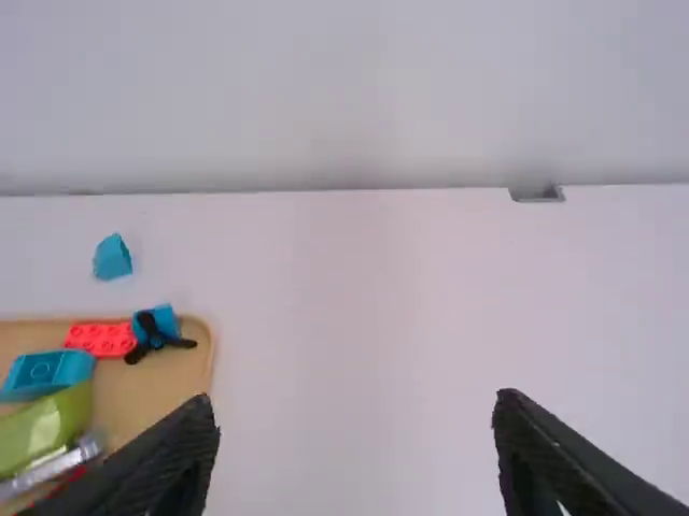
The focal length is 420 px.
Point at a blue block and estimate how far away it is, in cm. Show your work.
Location: (111, 260)
Edge pixels: (104, 238), (116, 277)
Apparent size = sqrt((116 - 104)^2 + (277 - 238)^2) = 41 px
Real size ≈ 4.0 cm
Depth = focal length * real size / apparent size = 420 * 4.0 / 41 = 41.0 cm
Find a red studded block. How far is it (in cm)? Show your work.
Location: (103, 339)
Edge pixels: (99, 322), (100, 357)
Apparent size = sqrt((100 - 99)^2 + (357 - 322)^2) = 35 px
Real size ≈ 3.0 cm
Depth = focal length * real size / apparent size = 420 * 3.0 / 35 = 36.0 cm
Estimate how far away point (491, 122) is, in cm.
49.2
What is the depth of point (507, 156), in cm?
52.6
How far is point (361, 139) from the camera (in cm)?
50.3
